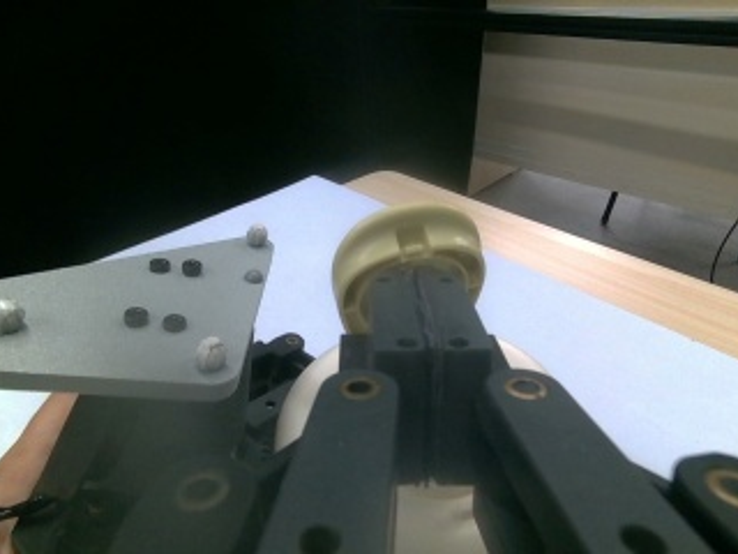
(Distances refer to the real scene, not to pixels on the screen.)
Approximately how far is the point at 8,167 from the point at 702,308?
76.7 cm

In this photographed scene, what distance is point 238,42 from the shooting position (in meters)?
0.792

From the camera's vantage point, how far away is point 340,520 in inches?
1.90

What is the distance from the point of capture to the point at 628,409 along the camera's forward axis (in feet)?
0.856

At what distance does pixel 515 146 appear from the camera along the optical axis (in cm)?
160.0

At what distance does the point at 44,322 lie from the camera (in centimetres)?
8.7

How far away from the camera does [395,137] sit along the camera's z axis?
113.6 centimetres

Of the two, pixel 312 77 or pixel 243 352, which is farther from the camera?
pixel 312 77

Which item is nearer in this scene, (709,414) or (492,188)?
(709,414)

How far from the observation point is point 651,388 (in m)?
0.271

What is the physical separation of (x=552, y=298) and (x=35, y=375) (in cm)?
32.8

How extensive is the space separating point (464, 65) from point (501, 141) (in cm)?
45.2

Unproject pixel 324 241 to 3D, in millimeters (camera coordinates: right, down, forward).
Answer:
(-39, -31, 437)

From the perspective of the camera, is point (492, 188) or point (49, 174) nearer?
point (49, 174)

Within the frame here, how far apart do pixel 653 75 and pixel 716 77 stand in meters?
0.133

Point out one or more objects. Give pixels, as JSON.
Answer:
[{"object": "pale yellow hinged lid", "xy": [409, 245]}]

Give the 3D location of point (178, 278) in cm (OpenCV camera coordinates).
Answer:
(-4.2, 0.0, 10.9)

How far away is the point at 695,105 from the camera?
118.0 cm
